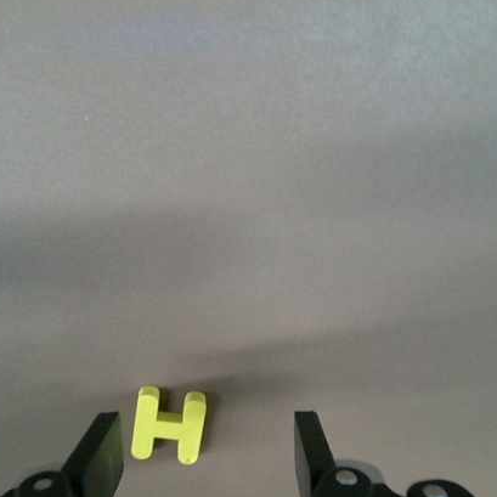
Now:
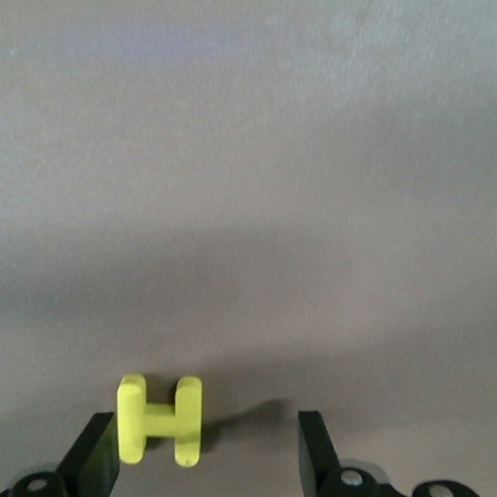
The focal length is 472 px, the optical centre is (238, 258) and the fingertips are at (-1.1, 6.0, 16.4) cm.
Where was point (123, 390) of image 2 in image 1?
[138, 399]
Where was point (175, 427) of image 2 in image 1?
[180, 431]
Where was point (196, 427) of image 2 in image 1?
[198, 431]
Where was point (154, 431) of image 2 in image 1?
[161, 434]
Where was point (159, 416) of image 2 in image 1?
[167, 421]
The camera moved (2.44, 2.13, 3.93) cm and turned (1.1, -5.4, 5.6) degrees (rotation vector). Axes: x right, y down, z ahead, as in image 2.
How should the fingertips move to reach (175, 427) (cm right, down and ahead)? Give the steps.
In image 1: (180, 431)
Lens distortion: small
With the camera's turn undone = (180, 431) rotated by (-1.1, 5.4, -5.6) degrees = (242, 443)
Disparity in x = 242 - 175 = 67 px
Pixels from centre = 242 - 238 = 4 px
Depth = (focal length * move right - pixels from centre * move ahead) / disparity = (472 * 2.44 - 4 * 3.93) / 67 = (1151.68 - 15.72) / 67 = 1135.96 / 67 = 17.0 cm
Right of the camera = (x - centre x) * depth / focal length = (175 - 238) * 17.0 / 472 = -2.3 cm
Down from the camera = (y - centre y) * depth / focal length = (427 - 258) * 17.0 / 472 = 6.1 cm
Offset = (right, down, depth) - fingertips = (-2.3, 6.1, 17.0) - (-1.1, 6.0, 16.4) = (-1.2, 0.1, 0.6) cm
Between the fingers? maybe
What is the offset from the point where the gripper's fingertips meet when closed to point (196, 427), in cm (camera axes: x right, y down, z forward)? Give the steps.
In image 1: (198, 431)
Lens distortion: small
With the camera's turn undone = (198, 431) rotated by (-1.1, 5.4, -5.6) degrees = (260, 442)
Disparity in x = 260 - 196 = 64 px
Pixels from centre = 260 - 238 = 22 px
Depth = (focal length * move right - pixels from centre * move ahead) / disparity = (472 * 2.44 - 22 * 3.93) / 64 = (1151.68 - 86.46) / 64 = 1065.22 / 64 = 16.6 cm
Right of the camera = (x - centre x) * depth / focal length = (196 - 238) * 16.6 / 472 = -1.5 cm
Down from the camera = (y - centre y) * depth / focal length = (427 - 258) * 16.6 / 472 = 5.9 cm
Offset = (right, down, depth) - fingertips = (-1.5, 5.9, 16.6) - (-1.1, 6.0, 16.4) = (-0.4, -0.1, 0.2) cm
Between the fingers? yes
